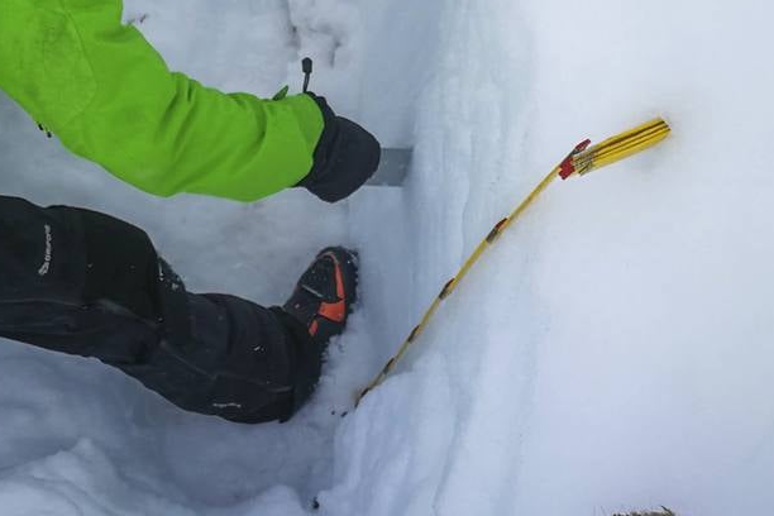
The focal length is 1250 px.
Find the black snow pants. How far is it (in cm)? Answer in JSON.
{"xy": [39, 290], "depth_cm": 179.2}
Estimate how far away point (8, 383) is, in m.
2.096
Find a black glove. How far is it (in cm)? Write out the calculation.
Pixel: (340, 157)
Edges: (333, 202), (345, 119)
Size in the image = sqrt((345 - 333)^2 + (202 - 119)^2) = 84 px
Real size: about 11.7 cm
Depth = focal length * real size / size in the image = 1250 * 11.7 / 84 = 174.1 cm
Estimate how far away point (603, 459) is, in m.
1.537
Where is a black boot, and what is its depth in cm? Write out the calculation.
Pixel: (325, 295)
Edges: (316, 348), (340, 248)
Size in the image = sqrt((340 - 316)^2 + (348 - 248)^2) = 103 px
Real size: about 18.5 cm
Depth = focal length * real size / size in the image = 1250 * 18.5 / 103 = 224.5 cm
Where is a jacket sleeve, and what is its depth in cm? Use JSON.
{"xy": [113, 70], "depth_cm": 138.3}
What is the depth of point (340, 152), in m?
1.716
